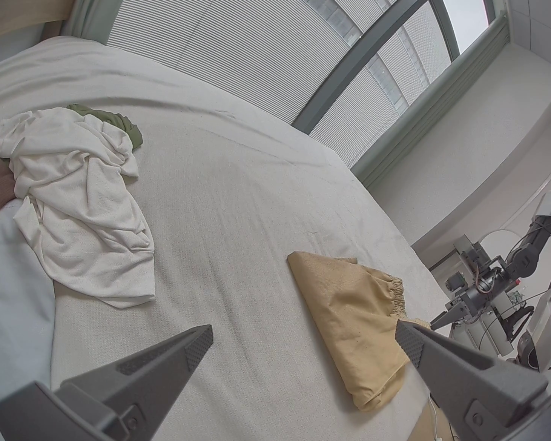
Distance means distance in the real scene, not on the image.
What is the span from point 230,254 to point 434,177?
2.052 metres

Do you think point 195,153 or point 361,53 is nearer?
point 195,153

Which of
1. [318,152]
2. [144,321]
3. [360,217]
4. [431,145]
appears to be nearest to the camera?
[144,321]

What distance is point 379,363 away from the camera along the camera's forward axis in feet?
0.655

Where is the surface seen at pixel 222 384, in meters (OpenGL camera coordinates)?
(-0.056, -0.156, -0.152)

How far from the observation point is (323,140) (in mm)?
1506

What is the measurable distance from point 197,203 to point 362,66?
144.9cm

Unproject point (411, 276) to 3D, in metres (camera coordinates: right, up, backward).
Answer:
(0.518, -0.215, -0.621)

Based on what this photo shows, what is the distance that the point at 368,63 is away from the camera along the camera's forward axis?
1.066m

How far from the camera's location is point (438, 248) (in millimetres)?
1858

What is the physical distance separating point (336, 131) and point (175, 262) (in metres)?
1.591

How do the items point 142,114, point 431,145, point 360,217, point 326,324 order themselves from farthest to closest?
1. point 431,145
2. point 360,217
3. point 142,114
4. point 326,324

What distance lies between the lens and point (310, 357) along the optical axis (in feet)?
0.718

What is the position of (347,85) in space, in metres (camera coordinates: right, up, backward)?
(0.472, 0.946, -1.144)

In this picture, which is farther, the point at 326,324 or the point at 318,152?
the point at 318,152

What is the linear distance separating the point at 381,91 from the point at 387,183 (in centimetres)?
94.9

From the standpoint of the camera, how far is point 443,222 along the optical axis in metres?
1.499

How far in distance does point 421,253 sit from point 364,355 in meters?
2.478

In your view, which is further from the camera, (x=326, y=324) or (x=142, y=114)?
(x=142, y=114)

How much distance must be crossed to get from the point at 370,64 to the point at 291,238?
4.882 ft

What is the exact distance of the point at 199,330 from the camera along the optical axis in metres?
0.088

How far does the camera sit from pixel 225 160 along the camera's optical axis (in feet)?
1.427

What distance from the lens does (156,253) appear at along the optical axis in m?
0.211
